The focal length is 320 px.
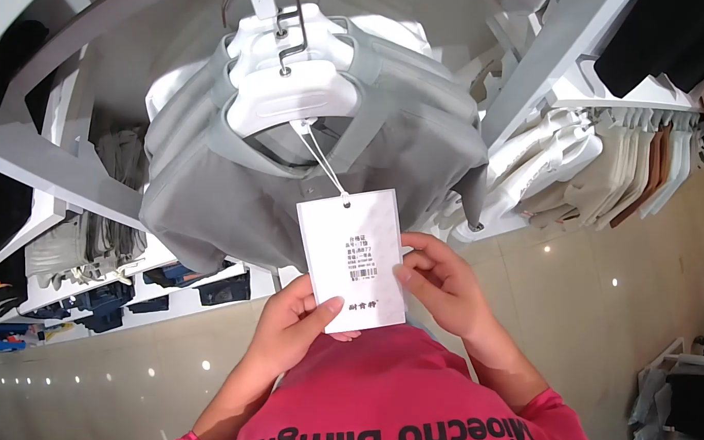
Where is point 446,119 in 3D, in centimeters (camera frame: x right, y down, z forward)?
(10.2, -11.1, 32.3)

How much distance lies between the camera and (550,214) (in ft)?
3.896

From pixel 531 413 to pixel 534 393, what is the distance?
1.34 inches

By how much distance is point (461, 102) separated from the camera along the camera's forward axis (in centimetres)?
35.2

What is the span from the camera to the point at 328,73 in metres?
0.232

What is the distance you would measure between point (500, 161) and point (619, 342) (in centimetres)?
151.4

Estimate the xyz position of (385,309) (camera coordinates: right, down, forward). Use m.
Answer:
(0.033, 0.089, 0.305)

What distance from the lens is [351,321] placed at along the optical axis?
305mm

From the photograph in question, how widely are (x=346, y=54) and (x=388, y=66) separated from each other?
6.7 centimetres

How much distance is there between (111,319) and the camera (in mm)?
1169

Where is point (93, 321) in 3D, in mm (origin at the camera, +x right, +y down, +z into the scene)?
(-1330, 472, 1149)

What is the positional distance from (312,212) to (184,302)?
1283mm

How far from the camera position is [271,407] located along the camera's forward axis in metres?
0.249

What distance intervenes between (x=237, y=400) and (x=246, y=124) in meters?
0.274

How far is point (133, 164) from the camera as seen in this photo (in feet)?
1.944

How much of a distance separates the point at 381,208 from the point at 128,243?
59.0cm

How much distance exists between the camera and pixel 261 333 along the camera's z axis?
0.277 m

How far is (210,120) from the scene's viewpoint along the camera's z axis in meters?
0.287

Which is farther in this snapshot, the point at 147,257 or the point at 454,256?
the point at 147,257
